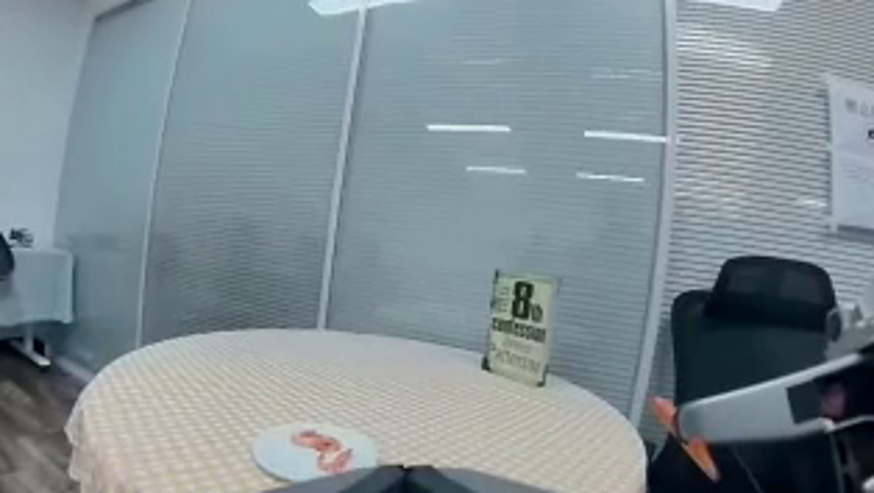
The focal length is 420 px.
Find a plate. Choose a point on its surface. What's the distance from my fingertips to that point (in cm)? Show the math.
Where the fingertips would meet: pixel (417, 457), depth ≈ 11.0 cm
Plate: pixel (315, 452), depth ≈ 49.1 cm
Ahead = object depth - fingertip depth = 49.1 - 11.0 = 38.1 cm
Right of the fingertips ≈ -9.8 cm
Down from the fingertips ≈ 18.0 cm
Total distance = √(ahead² + right² + down²) = √(38.1² + (-9.8)² + 18.0²) = 43.3 cm
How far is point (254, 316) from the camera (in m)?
1.664
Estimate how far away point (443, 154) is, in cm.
138.9
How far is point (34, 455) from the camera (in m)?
1.351
